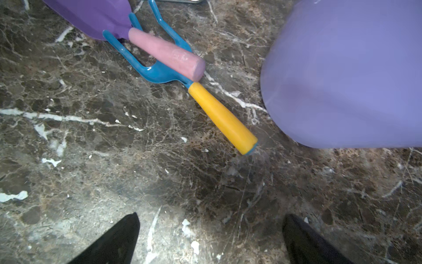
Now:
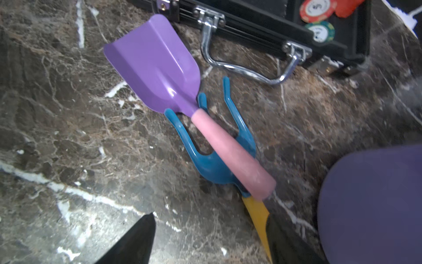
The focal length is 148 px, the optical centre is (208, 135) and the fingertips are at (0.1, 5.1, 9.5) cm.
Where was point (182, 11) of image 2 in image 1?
out of view
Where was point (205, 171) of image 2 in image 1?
[152, 79]
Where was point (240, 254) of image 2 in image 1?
[199, 139]
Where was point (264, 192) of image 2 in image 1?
[192, 64]
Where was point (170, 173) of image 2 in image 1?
[124, 88]
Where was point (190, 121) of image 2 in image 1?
[132, 45]
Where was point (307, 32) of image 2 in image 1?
out of view
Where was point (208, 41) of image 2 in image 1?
out of view
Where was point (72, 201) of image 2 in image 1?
[46, 124]
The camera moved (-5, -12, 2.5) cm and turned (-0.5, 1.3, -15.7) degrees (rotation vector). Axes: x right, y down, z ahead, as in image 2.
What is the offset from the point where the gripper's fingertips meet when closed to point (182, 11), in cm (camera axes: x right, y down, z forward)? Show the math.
Match in image 1: out of view, so can't triangulate
Estimated depth ≈ 15.4 cm
Right of the camera ≈ -2.8 cm
Down from the camera ≈ -12.0 cm
Offset = (right, down, depth) - fingertips = (-2.8, -12.0, 15.4) - (0.1, 5.1, 9.5) = (-2.9, -17.1, 5.9) cm
Would the fingertips close on that exact spot? no
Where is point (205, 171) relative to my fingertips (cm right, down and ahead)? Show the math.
Match in image 1: (152, 79)
Lens distortion: small
Without the rotation = (152, 79) rotated by (0.5, -1.3, 15.7) degrees = (166, 63)
Shift in y = 63 - 171 = -108 px
Pixels from centre = 63 - 135 = -72 px
Depth = (focal length · move down - pixels from centre · move ahead) / shift = (148 · (-12) - (-72) · 2.5) / (-108) = (-1776 - (-180)) / (-108) = -1596 / (-108) = 14.8 cm
Right of the camera ≈ -0.4 cm
Down from the camera ≈ 3.4 cm
Offset = (right, down, depth) - fingertips = (-0.4, 3.4, 14.8) - (0.1, 5.1, 9.5) = (-0.5, -1.7, 5.3) cm
Would the fingertips close on that exact spot? no
